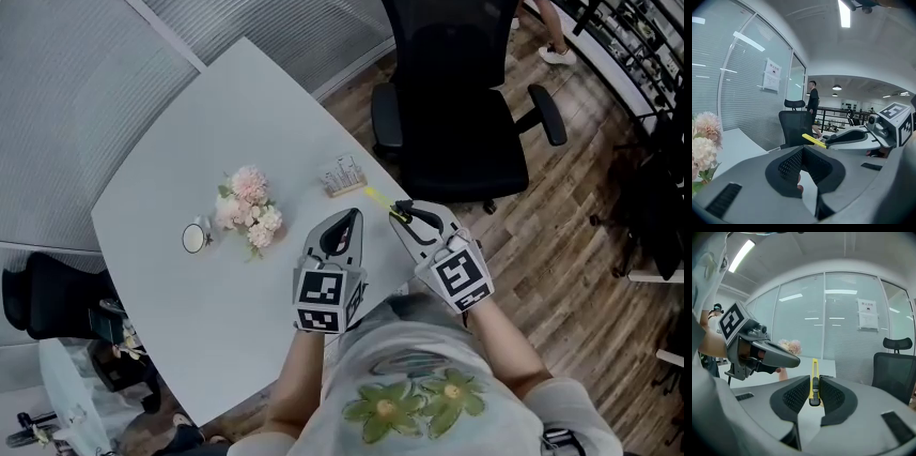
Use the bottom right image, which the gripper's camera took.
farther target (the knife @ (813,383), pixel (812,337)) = pixel (812,337)
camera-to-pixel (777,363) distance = 12 cm
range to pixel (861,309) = 70 cm
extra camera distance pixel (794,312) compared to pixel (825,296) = 25 cm
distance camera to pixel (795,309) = 116 cm
